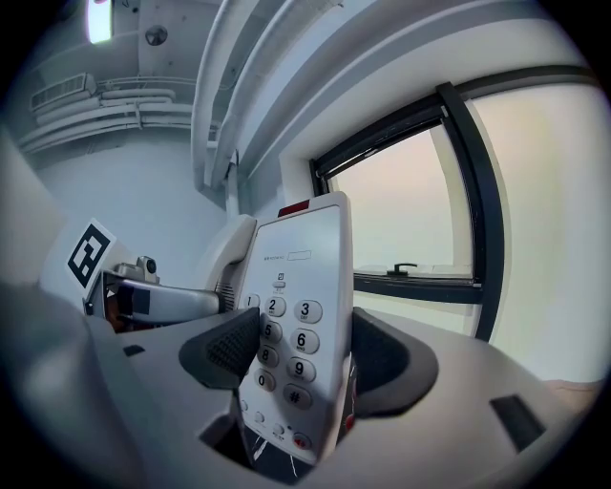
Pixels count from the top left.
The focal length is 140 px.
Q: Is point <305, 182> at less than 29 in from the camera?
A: No.
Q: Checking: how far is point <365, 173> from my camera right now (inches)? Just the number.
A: 30.7
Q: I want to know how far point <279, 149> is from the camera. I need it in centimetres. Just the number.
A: 84.3
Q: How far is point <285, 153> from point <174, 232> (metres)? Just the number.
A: 1.400
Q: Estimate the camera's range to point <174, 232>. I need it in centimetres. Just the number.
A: 121.1
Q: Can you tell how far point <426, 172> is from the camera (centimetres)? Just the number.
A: 52.5
